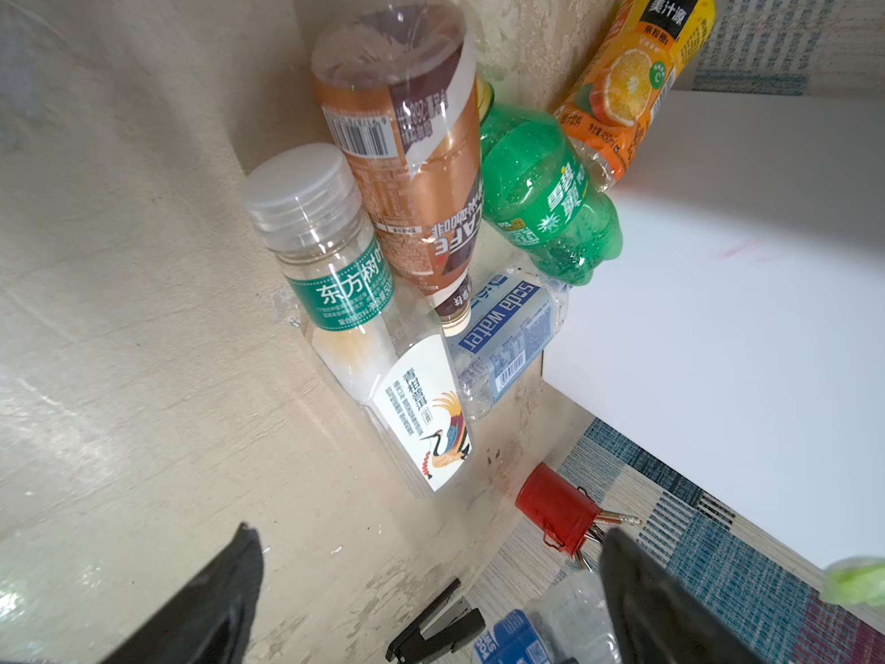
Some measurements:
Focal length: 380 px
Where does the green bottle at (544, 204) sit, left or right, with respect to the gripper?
Right

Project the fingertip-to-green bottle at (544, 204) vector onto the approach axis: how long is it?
14.9 cm

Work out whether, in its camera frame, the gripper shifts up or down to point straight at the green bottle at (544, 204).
Up

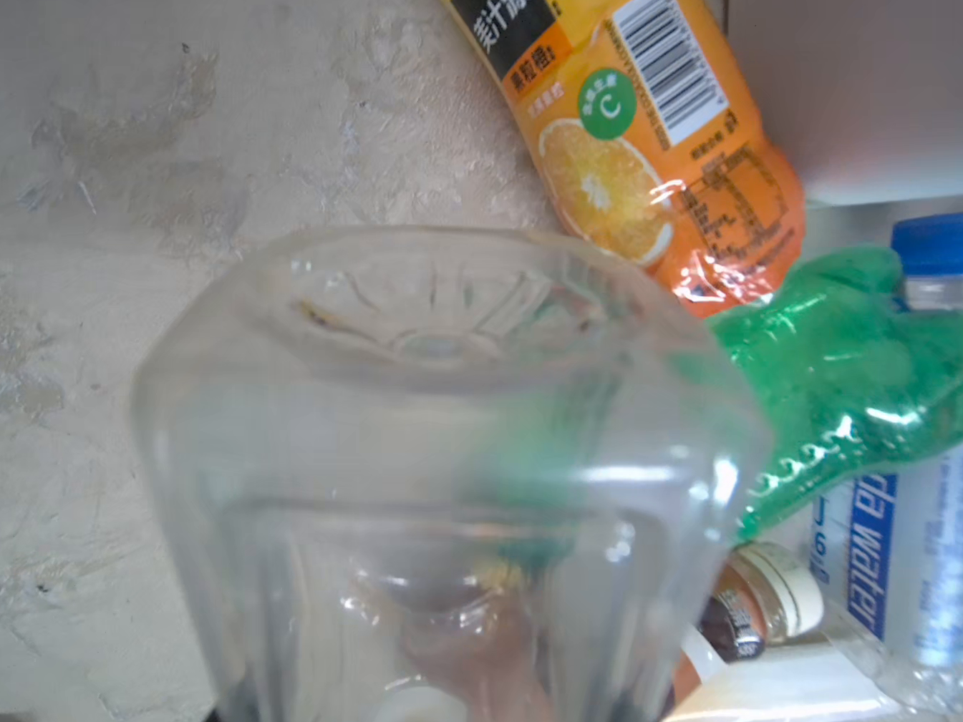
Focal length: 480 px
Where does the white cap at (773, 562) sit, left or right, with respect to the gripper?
Right

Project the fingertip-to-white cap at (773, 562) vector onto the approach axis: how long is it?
7.6 cm

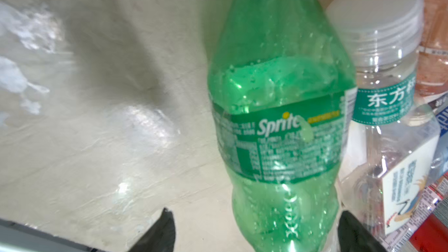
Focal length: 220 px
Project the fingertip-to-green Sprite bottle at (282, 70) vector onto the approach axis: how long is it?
1.0 cm

